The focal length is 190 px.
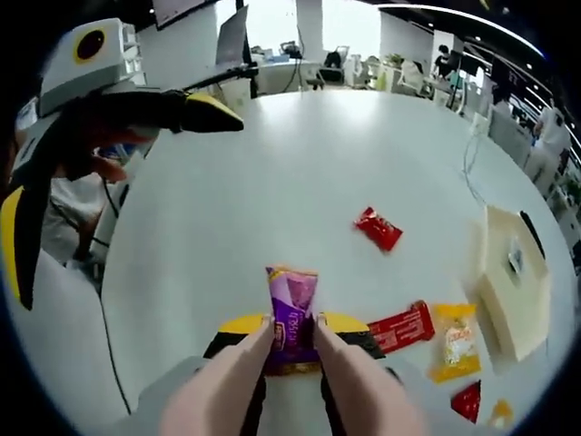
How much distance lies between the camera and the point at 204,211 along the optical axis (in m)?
0.202

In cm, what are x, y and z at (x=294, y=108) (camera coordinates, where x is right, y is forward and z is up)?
(0.1, 39.1, 27.1)

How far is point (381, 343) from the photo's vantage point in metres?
0.104

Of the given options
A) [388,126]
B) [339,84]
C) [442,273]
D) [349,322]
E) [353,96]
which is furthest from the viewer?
[339,84]

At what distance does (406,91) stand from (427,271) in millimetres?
3797

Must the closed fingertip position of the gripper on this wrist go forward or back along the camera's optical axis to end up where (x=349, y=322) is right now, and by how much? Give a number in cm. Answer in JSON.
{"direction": "back", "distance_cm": 3.9}

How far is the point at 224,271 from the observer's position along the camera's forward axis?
0.515 feet

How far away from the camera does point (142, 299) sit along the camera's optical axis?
13.6 cm

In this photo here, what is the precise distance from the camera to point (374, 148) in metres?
0.270

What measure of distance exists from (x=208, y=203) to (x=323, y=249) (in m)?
0.142

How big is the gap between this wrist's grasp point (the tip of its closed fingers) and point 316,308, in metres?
0.013

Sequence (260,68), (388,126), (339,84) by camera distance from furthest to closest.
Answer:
(339,84)
(260,68)
(388,126)

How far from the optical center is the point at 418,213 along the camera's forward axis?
187 millimetres

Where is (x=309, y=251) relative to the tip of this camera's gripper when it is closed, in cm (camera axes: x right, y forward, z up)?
(0.2, 3.9, 3.2)

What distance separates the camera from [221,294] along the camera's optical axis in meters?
0.144

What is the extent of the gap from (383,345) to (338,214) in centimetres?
12.9

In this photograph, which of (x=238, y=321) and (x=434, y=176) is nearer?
(x=238, y=321)

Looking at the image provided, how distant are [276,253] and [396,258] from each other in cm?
10.9

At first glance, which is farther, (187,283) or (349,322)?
(187,283)

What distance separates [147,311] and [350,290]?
18.8cm

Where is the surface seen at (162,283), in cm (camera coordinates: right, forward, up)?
(-12.8, 14.8, -5.7)

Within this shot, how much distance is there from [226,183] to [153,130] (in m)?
0.129

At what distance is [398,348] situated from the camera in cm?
10.1

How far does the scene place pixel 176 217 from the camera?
19.8cm

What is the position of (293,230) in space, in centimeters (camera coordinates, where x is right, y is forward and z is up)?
(0.0, 18.1, -0.5)

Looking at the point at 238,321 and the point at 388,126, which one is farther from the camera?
the point at 388,126

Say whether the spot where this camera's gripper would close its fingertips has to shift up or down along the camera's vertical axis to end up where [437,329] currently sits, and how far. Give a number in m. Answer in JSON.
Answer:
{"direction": "down", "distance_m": 0.032}
